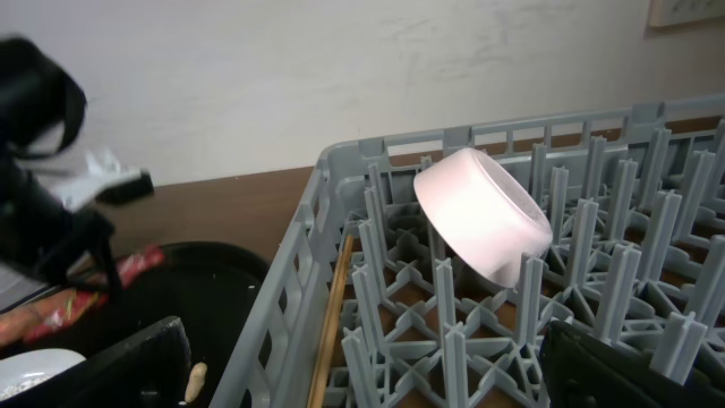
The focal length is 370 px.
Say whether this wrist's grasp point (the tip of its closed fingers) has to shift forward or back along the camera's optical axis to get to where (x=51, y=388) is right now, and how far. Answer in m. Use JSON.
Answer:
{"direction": "back", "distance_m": 0.035}

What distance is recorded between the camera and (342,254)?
377 mm

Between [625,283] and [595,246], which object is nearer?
[625,283]

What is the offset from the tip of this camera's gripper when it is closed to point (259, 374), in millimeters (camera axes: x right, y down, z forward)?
(-53, 57, 100)

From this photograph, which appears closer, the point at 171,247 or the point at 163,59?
the point at 171,247

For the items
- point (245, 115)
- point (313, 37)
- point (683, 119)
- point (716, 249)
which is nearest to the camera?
point (716, 249)

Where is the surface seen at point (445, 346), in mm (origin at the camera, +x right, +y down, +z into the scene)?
(44, 73, 187)

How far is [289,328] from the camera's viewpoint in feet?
0.786

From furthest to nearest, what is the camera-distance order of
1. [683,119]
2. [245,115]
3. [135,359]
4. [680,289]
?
1. [245,115]
2. [683,119]
3. [680,289]
4. [135,359]

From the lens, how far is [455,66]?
1.800 feet

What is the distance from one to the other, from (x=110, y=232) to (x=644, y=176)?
0.526 metres

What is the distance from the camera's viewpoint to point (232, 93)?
1.958ft

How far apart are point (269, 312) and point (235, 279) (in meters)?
0.202

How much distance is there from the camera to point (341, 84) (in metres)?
0.575

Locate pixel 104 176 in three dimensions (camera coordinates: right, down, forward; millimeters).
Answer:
(-240, -25, 344)

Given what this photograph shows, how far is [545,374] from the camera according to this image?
9.1 centimetres

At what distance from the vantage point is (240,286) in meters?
0.386

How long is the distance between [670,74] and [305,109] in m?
0.546

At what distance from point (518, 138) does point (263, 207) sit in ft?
1.184

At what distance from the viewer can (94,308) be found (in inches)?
15.31

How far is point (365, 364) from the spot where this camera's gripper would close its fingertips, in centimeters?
12.1

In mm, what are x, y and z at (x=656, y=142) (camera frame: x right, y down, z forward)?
(296, -60, 362)

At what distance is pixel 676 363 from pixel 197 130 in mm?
662

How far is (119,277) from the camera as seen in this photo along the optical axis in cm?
38.1

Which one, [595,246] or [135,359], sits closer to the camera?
[135,359]

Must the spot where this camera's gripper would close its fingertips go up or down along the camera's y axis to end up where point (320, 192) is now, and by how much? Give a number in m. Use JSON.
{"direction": "up", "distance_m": 0.045}

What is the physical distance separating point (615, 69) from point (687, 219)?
1.009 feet
